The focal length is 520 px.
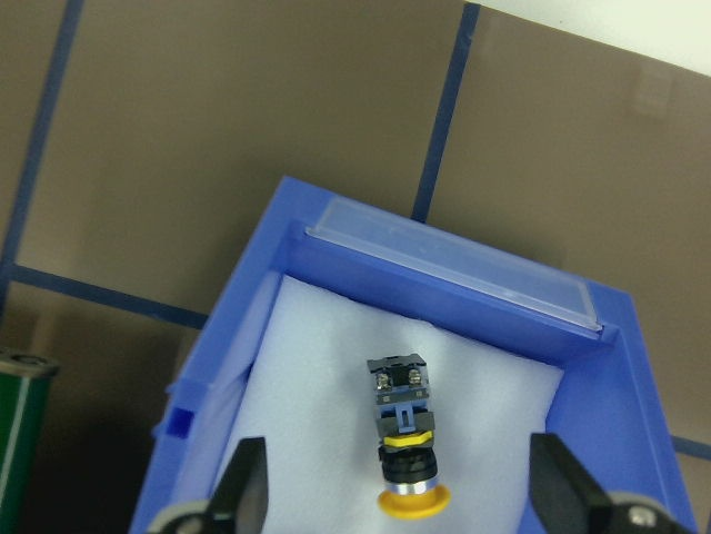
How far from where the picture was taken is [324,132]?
32.4cm

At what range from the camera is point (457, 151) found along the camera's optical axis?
328 millimetres

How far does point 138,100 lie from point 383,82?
0.152 metres

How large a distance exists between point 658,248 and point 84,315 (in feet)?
1.192

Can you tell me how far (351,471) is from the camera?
29.3 centimetres

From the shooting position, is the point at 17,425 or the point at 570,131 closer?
the point at 17,425

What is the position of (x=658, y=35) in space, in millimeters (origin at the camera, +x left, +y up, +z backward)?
(-195, 150, -333)

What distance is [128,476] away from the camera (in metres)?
0.314

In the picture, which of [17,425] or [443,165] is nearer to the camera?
[17,425]

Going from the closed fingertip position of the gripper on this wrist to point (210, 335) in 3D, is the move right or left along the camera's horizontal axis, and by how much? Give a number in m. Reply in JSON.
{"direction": "left", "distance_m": 0.068}

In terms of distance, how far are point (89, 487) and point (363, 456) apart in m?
0.169

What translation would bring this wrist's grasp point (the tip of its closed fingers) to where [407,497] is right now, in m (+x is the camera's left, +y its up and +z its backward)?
(-0.014, -0.061, -0.105)

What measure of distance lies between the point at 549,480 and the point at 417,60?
0.269 meters

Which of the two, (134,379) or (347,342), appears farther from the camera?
(134,379)

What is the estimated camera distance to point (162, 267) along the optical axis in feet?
1.040

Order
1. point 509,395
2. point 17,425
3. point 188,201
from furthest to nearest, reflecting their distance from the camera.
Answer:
point 188,201
point 509,395
point 17,425

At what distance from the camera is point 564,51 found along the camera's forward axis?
1.091 feet

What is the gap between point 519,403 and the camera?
29.7cm

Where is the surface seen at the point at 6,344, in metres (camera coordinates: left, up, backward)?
(0.213, -0.047, -0.311)

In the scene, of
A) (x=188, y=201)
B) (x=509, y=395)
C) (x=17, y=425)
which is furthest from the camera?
(x=188, y=201)

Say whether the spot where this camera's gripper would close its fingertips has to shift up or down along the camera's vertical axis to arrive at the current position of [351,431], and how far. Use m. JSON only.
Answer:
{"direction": "down", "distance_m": 0.035}

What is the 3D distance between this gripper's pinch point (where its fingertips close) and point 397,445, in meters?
0.108

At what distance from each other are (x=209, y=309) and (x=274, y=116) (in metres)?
0.127

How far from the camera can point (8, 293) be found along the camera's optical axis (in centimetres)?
31.2

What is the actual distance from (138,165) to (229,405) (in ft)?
0.525

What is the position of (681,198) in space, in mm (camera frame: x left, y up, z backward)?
(-211, 45, -335)

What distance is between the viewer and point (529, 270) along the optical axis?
27.3cm
